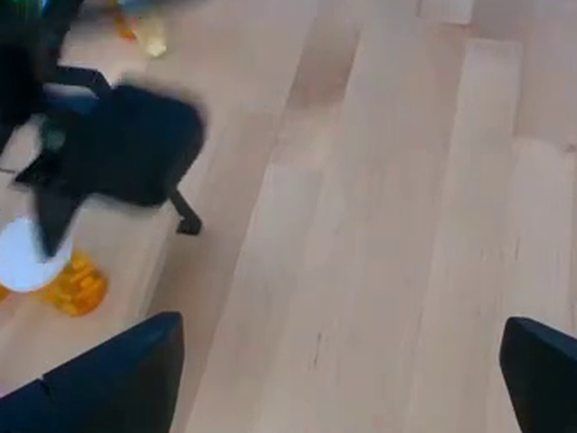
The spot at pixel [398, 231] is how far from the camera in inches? 16.4 inches
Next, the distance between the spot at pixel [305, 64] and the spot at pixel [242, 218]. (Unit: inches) 6.3 inches
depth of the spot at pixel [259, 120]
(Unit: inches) 18.9 inches
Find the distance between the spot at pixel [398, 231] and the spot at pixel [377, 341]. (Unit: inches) 3.4 inches
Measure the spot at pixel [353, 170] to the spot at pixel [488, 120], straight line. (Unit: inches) 4.6 inches
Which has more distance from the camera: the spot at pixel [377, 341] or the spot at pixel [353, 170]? the spot at pixel [353, 170]
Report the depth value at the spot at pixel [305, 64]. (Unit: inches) 19.8 inches
